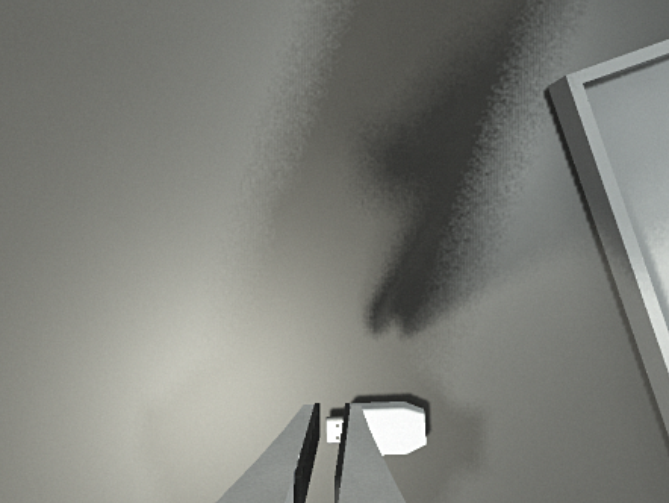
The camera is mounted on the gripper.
The camera sees the plug at pixel <388, 426> at a depth of twenty centimetres.
The distance from the plug at pixel <388, 426> to point <342, 232> is six centimetres.
The camera sees point <99, 231> at a depth of twenty centimetres.
Measured from the camera, point <432, 231> is nineteen centimetres away.
The camera sees point <562, 124> at a depth of eighteen centimetres.
Along the camera's viewing axis, point <342, 232> is twenty centimetres out.
